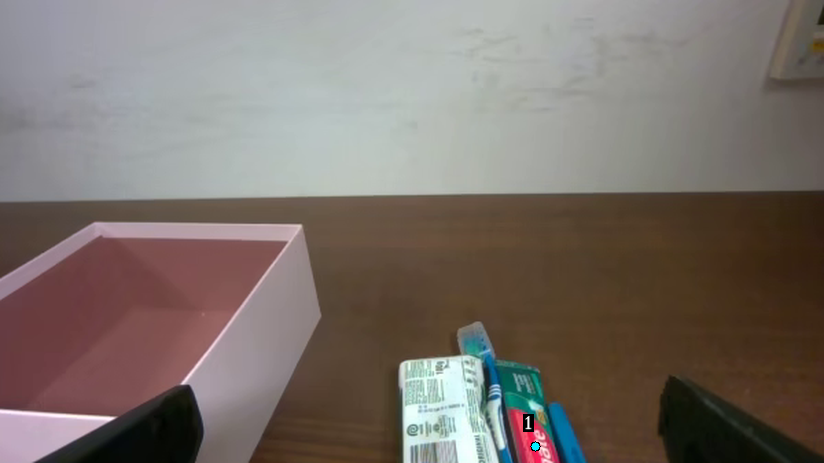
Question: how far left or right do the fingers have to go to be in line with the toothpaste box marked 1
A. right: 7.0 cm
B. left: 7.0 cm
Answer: A

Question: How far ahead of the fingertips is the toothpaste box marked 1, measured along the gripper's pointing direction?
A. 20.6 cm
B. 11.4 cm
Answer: B

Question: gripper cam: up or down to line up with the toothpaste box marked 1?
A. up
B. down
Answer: B

